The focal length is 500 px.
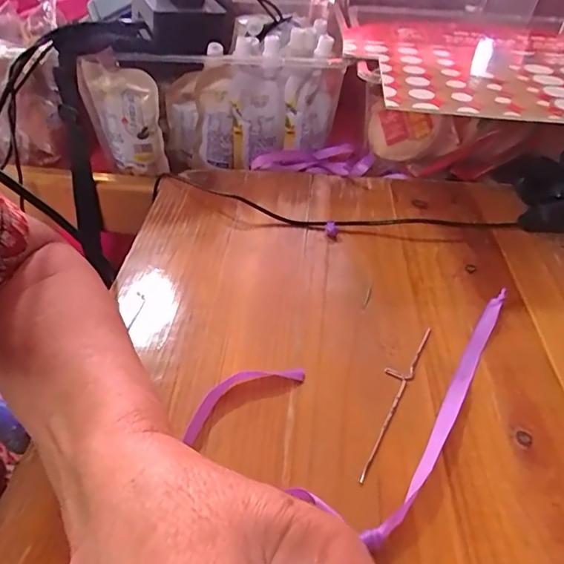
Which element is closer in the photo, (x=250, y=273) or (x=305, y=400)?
(x=305, y=400)

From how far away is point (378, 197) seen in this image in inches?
18.68

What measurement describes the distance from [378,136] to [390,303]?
235mm

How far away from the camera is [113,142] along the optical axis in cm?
55.5

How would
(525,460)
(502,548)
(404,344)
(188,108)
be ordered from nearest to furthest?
(502,548)
(525,460)
(404,344)
(188,108)

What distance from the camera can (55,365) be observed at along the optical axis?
223 millimetres

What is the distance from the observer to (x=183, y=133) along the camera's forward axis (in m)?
0.564

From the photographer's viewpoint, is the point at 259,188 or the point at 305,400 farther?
the point at 259,188

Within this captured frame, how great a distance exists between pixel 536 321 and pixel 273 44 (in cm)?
35.5

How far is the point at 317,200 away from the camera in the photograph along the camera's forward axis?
472 millimetres

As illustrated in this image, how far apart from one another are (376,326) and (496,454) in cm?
10.7

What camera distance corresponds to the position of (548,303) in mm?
360

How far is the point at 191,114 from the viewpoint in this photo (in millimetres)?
539

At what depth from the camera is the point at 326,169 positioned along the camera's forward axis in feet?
1.692

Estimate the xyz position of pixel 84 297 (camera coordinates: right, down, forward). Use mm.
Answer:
(-106, 8, 266)

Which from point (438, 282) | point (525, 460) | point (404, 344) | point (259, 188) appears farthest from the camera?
point (259, 188)

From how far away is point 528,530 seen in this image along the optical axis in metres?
0.234

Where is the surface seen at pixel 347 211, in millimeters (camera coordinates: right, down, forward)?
(60, -65, 454)

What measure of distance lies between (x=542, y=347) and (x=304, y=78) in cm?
34.5

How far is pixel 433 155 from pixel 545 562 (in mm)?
386

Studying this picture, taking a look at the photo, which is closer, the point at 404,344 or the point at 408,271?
the point at 404,344

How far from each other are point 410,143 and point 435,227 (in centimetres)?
12.3

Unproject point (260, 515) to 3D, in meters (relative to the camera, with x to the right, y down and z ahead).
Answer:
(-0.006, 0.062, 0.133)
